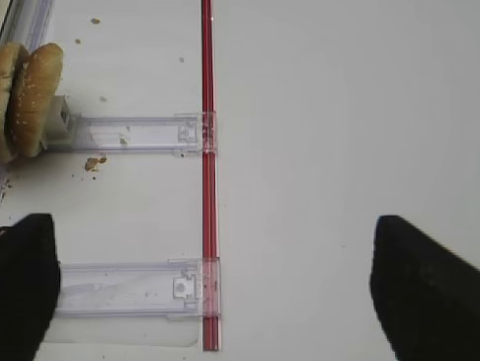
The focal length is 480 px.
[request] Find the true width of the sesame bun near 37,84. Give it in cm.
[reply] About 2.6 cm across.
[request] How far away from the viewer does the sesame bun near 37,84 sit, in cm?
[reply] The sesame bun near 37,84 sits about 33.1 cm away.
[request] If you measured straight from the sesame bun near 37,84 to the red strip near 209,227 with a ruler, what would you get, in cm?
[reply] My estimate is 16.0 cm.
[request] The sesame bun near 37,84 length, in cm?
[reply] About 7.8 cm.
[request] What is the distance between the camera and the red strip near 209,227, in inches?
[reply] About 14.1 in from the camera.
